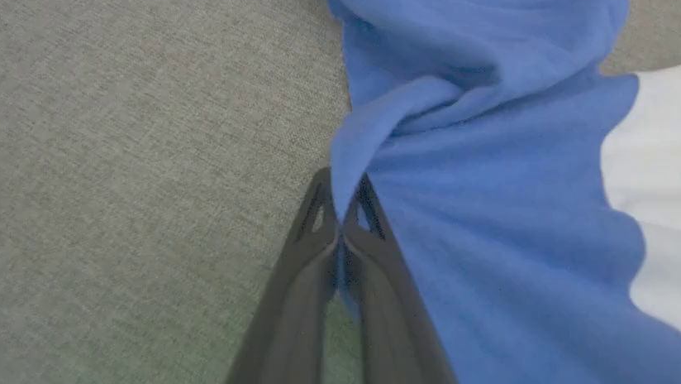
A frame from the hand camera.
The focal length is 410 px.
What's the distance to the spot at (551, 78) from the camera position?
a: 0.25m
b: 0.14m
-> b: 0.14m
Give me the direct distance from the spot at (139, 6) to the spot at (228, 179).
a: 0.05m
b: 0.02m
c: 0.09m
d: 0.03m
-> c: 0.09m
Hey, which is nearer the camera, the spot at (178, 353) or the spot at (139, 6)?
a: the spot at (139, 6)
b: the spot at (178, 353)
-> b: the spot at (178, 353)
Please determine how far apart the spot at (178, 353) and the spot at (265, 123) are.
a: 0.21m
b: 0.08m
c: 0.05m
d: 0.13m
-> b: 0.08m
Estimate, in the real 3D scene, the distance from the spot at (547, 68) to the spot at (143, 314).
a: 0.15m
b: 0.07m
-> a: 0.15m
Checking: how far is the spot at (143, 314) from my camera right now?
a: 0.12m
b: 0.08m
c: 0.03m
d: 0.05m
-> a: 0.12m
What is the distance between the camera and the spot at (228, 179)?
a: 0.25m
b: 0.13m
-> b: 0.13m
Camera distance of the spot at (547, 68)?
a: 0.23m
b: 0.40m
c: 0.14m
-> c: 0.14m
